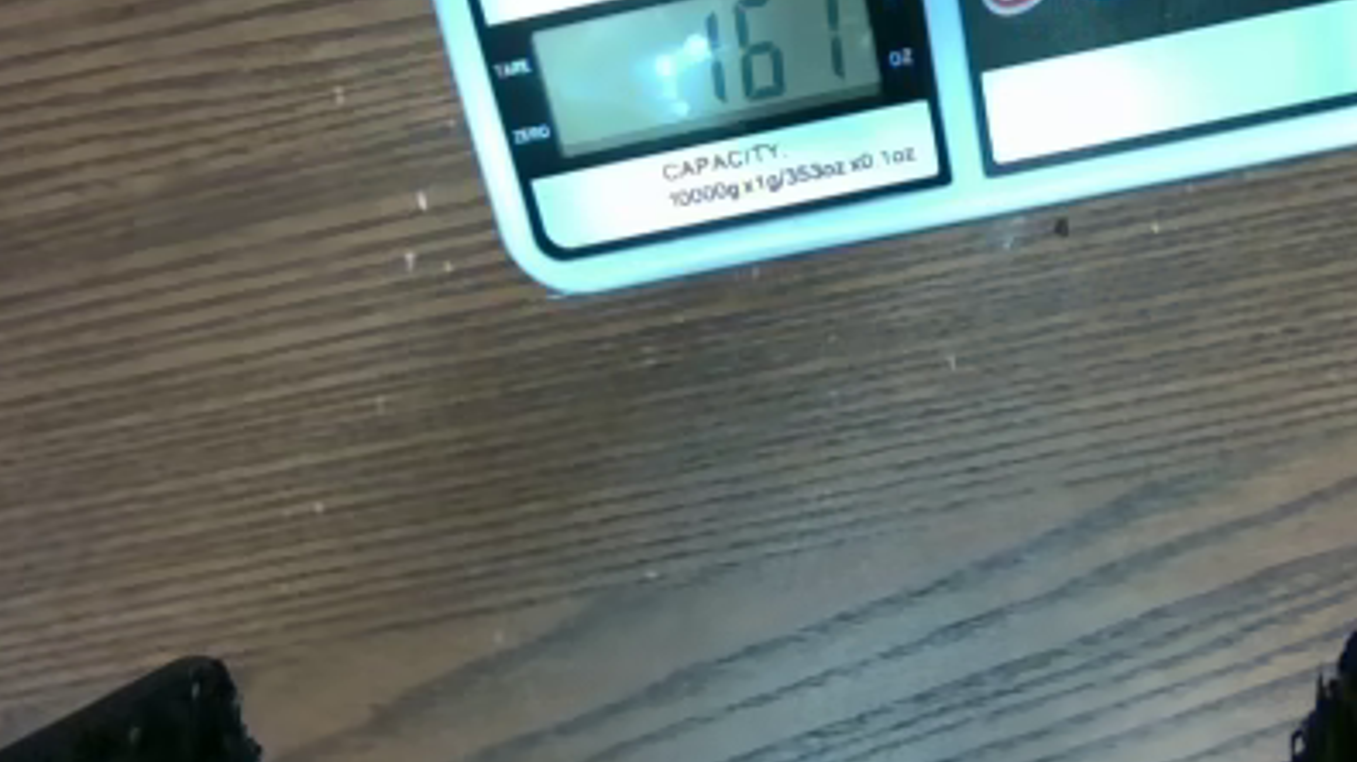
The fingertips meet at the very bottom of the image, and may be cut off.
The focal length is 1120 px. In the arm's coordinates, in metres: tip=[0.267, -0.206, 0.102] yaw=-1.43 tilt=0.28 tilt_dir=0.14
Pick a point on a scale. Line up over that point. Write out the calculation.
Scale: pixel (1173, 94)
Going straight down, the gripper lands at: (796, 410)
Error right in the image: about 0.059 m
Error up in the image: about 0.056 m
Image right, in the arm's axes = (cos(yaw), sin(yaw)) = (cos(-1.43), sin(-1.43)) = (0.140, -0.990)
Image up, in the arm's axes = (-sin(yaw), cos(yaw)) = (0.990, 0.140)
Move = error right * image right + error up * image up = 0.059 * (0.140, -0.990) + 0.056 * (0.990, 0.140) = (0.064, -0.051) m
New position = tip + move = (0.267, -0.206) + (0.064, -0.051) = (0.331, -0.257) m
Distance to move = sqrt(0.064^2 + (-0.051)^2) = 0.082 m
Lined up already (within 0.02 m)? 0.082 >= 0.02, so no
